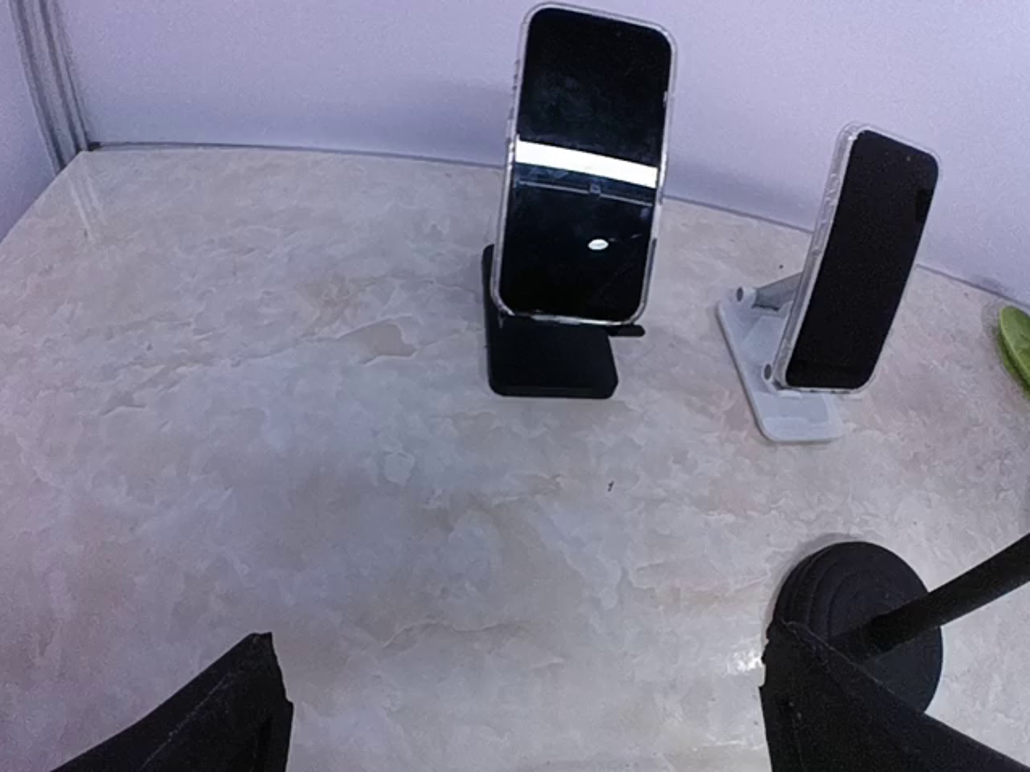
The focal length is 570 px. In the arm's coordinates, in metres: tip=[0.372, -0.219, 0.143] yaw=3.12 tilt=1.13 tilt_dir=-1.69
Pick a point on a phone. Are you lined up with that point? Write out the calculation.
Phone: at (588, 127)
Where the gripper would land if lowered straight down: (456, 721)
Error right in the picture ≈ 0.035 m
Error up in the picture ≈ 0.221 m
Picture right, in the arm's axes = (cos(yaw), sin(yaw)) = (cos(3.12), sin(3.12)) = (-1.000, 0.022)
Picture up, in the arm's axes = (-sin(yaw), cos(yaw)) = (-0.022, -1.000)
Move = error right × picture right + error up × picture up = 0.035 × (-1.000, 0.022) + 0.221 × (-0.022, -1.000) = (-0.040, -0.220) m
New position = tip + move = (0.372, -0.219) + (-0.040, -0.220) = (0.332, -0.439) m
Distance to move = √((-0.040)² + (-0.220)²) = 0.224 m
Lined up (within 0.02 m)? 0.224 ≥ 0.02, so no
